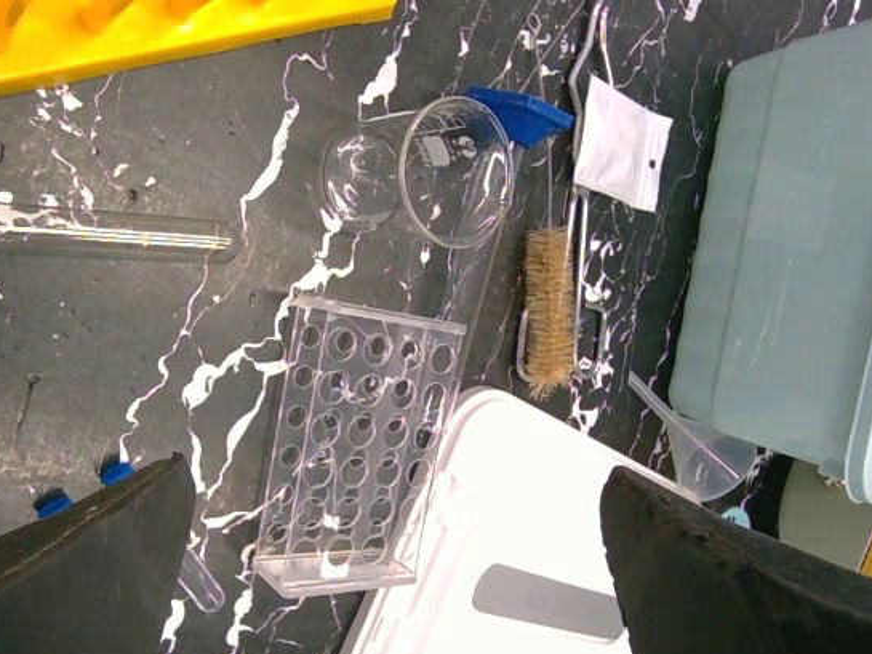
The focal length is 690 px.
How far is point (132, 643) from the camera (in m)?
0.12
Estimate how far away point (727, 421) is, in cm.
45.0
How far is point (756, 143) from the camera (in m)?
0.44
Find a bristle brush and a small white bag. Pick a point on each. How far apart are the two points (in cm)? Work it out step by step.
Bristle brush: at (548, 288), depth ≈ 38.5 cm
Small white bag: at (623, 143), depth ≈ 41.1 cm
Gap in the image plane ≈ 10.4 cm
Depth gap = 41.1 - 38.5 = 2.6 cm
Straight-line distance = √(gap in the image plane² + depth gap²) = √(10.4² + 2.6²) = 10.7 cm
